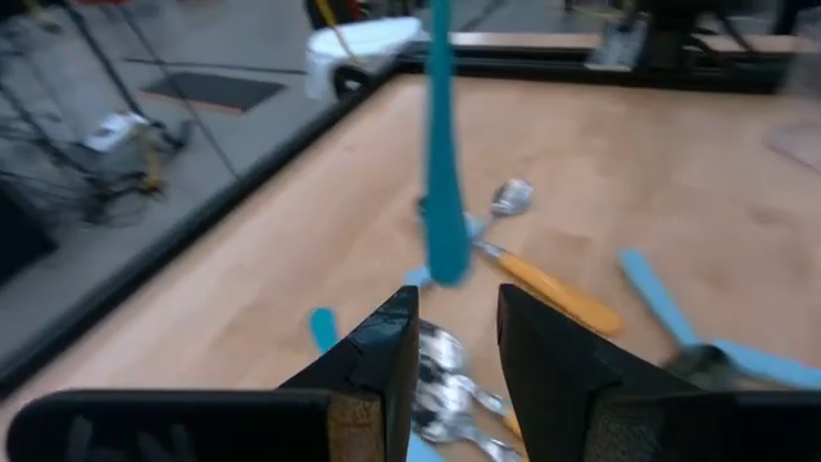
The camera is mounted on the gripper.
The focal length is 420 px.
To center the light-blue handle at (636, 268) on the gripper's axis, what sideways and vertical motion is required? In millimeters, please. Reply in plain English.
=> Go 150 mm right and 69 mm down.
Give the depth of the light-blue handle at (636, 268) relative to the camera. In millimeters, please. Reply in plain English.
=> It's roughly 298 mm from the lens.
